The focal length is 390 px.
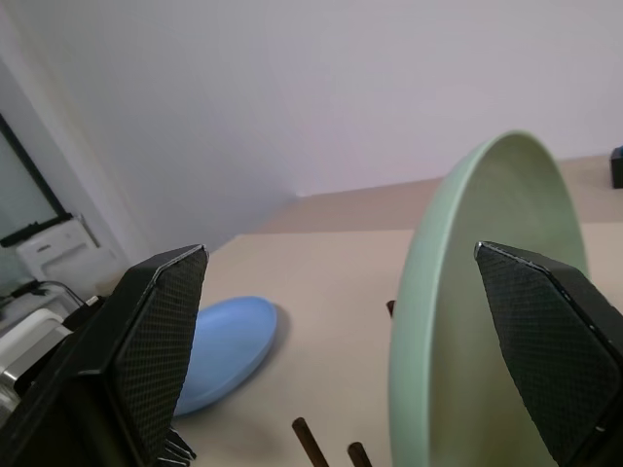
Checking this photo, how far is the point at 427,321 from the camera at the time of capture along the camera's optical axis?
98mm

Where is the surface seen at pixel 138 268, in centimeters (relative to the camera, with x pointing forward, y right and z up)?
(7.5, -3.3, -0.7)

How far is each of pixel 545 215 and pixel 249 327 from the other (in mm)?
358

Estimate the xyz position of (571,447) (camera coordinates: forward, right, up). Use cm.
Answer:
(6.6, 4.6, -3.7)

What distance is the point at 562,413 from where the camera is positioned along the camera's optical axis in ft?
0.22

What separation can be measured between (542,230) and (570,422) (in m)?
0.15

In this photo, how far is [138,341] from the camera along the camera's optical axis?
0.06m

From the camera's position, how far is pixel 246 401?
36.1 centimetres

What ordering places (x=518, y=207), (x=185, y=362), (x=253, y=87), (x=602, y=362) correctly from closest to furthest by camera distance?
1. (x=602, y=362)
2. (x=185, y=362)
3. (x=518, y=207)
4. (x=253, y=87)

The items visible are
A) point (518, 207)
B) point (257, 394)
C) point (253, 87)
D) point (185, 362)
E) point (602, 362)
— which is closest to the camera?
point (602, 362)

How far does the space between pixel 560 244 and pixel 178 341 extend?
0.639 ft

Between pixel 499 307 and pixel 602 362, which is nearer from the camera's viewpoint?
pixel 602 362

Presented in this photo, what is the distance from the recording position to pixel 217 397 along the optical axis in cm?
37.0

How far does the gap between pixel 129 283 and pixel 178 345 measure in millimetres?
17

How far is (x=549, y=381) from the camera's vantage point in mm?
72

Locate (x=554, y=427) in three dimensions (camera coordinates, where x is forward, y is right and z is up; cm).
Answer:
(7.1, 4.6, -3.6)

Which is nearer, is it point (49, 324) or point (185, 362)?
point (185, 362)

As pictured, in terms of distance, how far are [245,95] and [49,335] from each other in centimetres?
78.0

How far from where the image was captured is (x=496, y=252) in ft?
0.30

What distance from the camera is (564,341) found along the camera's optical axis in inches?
2.66

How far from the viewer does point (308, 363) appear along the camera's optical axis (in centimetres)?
37.7

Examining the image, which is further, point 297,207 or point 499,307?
point 297,207
